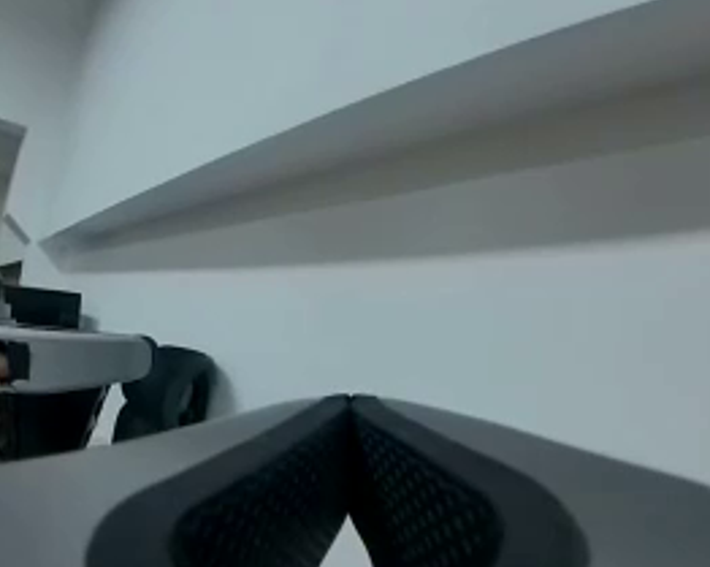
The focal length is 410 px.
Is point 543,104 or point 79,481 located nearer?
point 79,481

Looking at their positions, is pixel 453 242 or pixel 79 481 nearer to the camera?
pixel 79 481

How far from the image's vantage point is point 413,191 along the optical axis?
56.8 cm

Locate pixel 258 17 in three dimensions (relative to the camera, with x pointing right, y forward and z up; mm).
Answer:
(-169, 596, 449)

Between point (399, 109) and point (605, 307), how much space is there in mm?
315

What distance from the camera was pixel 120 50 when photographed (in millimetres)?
1307

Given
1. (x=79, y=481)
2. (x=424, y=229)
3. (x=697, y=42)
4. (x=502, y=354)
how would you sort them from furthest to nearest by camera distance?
(x=424, y=229), (x=502, y=354), (x=697, y=42), (x=79, y=481)

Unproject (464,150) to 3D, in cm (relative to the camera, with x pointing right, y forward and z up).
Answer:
(14.7, 51.4, 17.4)

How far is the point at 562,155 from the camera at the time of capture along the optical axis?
0.427m

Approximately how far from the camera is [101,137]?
48.78 inches

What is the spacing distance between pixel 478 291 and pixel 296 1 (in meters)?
0.499

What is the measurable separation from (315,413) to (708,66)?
18.67 inches

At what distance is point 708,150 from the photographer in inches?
12.68

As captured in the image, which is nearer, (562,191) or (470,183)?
(562,191)

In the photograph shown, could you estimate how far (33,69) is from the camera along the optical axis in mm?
2115

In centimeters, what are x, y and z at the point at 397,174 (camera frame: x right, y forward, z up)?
(6.3, 58.9, 16.0)

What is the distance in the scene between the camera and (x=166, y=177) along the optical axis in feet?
2.515

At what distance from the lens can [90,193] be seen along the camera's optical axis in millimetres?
1217

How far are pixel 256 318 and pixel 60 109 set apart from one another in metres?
2.647

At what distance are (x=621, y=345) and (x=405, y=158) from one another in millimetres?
377

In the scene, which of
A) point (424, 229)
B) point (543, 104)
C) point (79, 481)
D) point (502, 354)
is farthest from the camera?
point (424, 229)

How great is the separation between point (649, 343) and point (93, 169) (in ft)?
5.152

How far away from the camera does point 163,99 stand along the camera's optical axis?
33.09 inches
